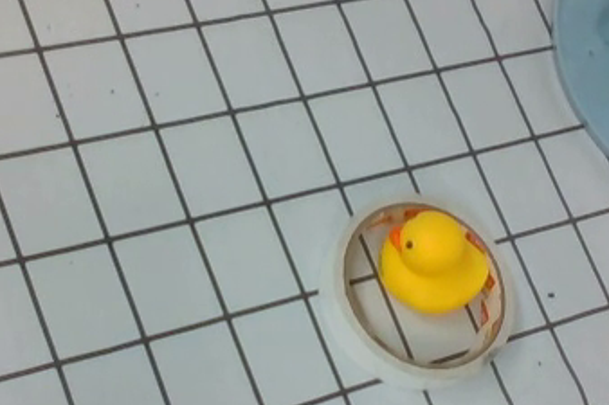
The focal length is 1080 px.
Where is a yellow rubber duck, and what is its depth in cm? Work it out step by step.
Location: (433, 267)
Edges: (393, 227), (467, 301)
Size in the image = sqrt((467 - 393)**2 + (301 - 227)**2) = 105 px
True size ~ 4.7 cm
Distance = focal length * true size / size in the image = 1080 * 4.7 / 105 = 48.3 cm
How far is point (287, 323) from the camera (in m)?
0.480
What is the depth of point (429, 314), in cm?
49.7
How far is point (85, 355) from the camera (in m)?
0.448
